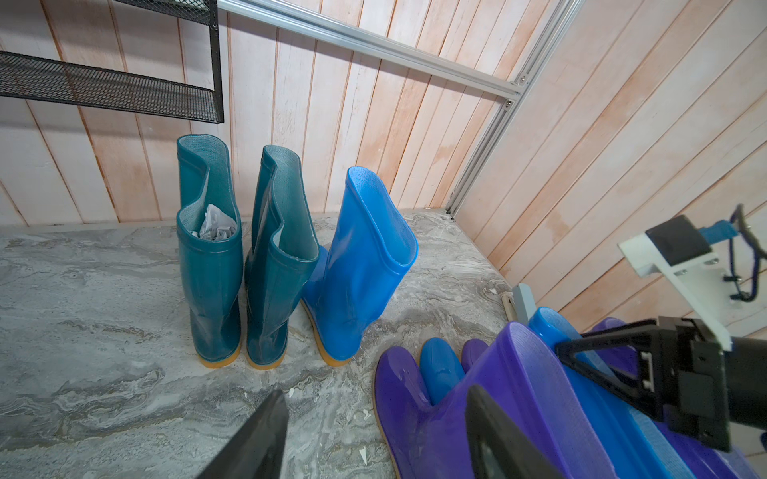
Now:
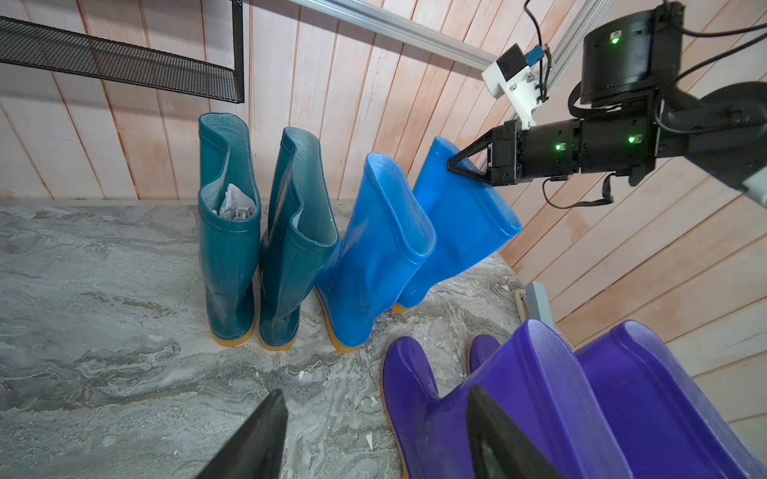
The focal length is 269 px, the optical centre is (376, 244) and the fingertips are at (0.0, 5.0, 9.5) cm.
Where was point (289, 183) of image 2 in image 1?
[270, 200]
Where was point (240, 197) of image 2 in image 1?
[221, 217]
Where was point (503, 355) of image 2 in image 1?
[488, 359]
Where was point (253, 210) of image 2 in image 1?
[233, 229]
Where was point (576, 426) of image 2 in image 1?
[560, 425]
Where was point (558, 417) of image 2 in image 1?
[541, 417]
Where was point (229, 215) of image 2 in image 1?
[209, 236]
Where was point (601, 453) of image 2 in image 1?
[584, 450]
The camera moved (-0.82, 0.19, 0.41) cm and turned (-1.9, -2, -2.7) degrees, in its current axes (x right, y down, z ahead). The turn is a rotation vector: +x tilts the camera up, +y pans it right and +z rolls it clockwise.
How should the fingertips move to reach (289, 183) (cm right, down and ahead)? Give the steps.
In image 1: (270, 200)
Lens distortion: small
With the camera's turn undone = (270, 200) rotated by (1.9, 2, 2.7) degrees = (282, 187)
Disparity in x = 282 - 289 = -7 px, too small to triangulate
Estimated depth ≈ 26.2 cm
Right of the camera ≈ -8.5 cm
Down from the camera ≈ -5.6 cm
From the fingertips = (right, down, depth) - fingertips = (-8.5, -5.6, 26.2) - (0.0, 5.0, 9.5) = (-8.5, -10.6, 16.7) cm
If I closed now, would that point be between the fingertips? no
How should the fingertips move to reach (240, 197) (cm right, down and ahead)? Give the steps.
In image 1: (221, 217)
Lens distortion: small
With the camera's turn undone = (221, 217) rotated by (1.9, 2, 2.7) degrees = (234, 202)
Disparity in x = 234 - 240 = -6 px, too small to triangulate
Estimated depth ≈ 25.0 cm
Right of the camera ≈ -12.6 cm
Down from the camera ≈ -4.1 cm
From the fingertips = (right, down, depth) - fingertips = (-12.6, -4.1, 25.0) - (0.0, 5.0, 9.5) = (-12.6, -9.1, 15.5) cm
If I closed now, would that point be between the fingertips? no
